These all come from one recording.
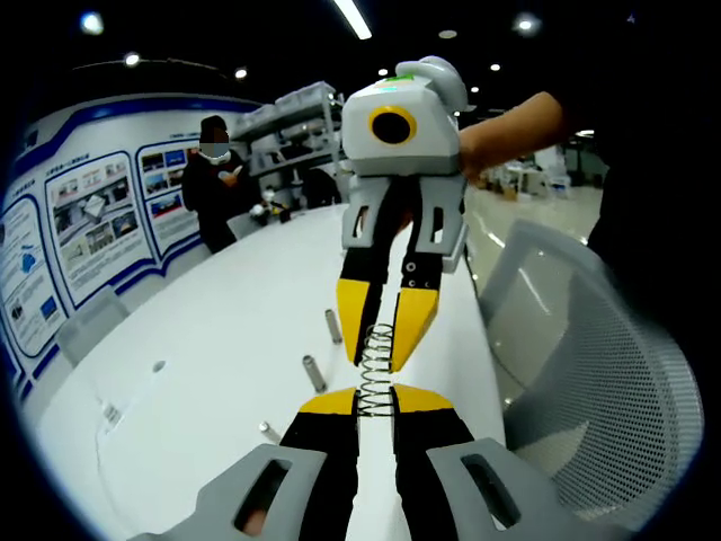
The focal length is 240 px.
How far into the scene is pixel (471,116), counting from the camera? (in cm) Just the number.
444
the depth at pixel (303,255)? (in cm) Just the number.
78
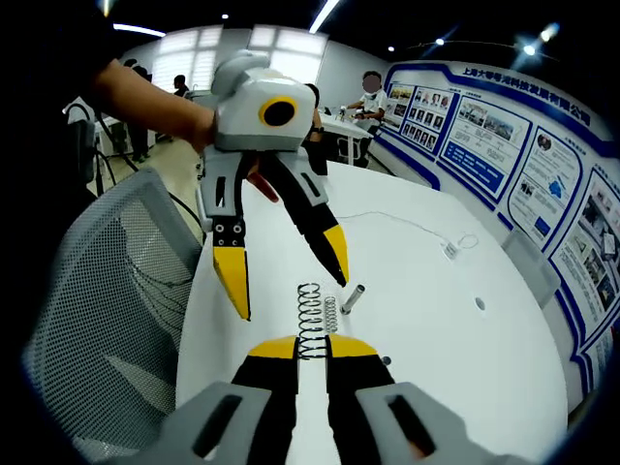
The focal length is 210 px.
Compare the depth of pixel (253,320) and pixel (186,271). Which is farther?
pixel (186,271)
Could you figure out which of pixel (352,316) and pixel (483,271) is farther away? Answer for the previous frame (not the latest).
pixel (483,271)
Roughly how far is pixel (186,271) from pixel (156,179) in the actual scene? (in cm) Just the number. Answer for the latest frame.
16
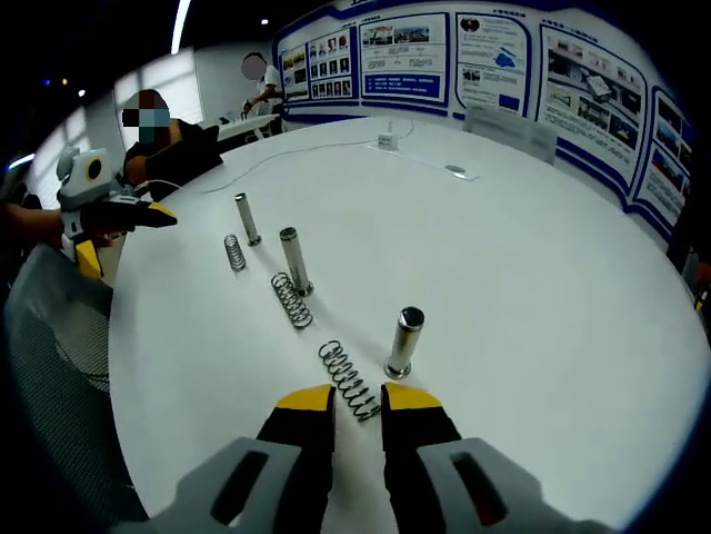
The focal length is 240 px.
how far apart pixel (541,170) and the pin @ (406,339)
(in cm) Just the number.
74
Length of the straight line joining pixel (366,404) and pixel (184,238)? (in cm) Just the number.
31
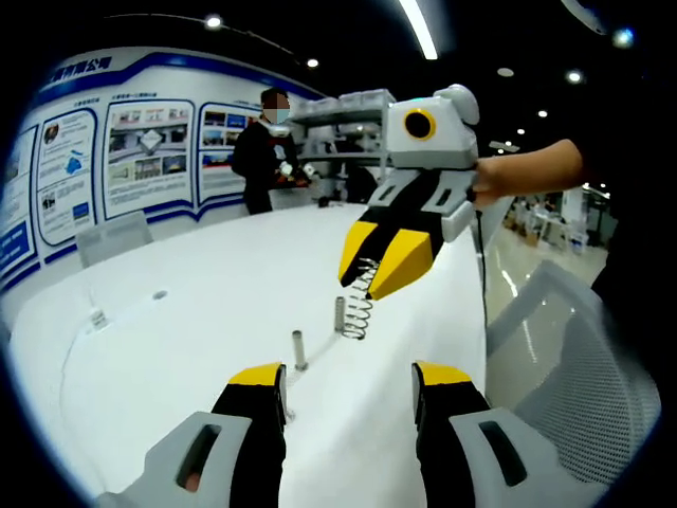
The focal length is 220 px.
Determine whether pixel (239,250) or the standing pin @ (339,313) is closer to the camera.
standing pin @ (339,313)
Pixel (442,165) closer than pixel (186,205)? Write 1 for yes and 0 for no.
1
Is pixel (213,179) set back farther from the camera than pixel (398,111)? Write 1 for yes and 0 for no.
1
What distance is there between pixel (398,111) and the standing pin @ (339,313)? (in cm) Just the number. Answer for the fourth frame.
26
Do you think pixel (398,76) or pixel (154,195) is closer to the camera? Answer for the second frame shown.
pixel (154,195)
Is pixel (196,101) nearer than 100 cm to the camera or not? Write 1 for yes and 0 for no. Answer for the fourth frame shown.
0
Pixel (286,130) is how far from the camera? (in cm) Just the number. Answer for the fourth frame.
136
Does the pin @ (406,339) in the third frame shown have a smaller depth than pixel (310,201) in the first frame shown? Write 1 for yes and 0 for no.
1
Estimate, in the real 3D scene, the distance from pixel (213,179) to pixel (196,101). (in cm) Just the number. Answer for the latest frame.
90
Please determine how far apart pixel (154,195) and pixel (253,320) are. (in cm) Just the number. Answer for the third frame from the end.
22
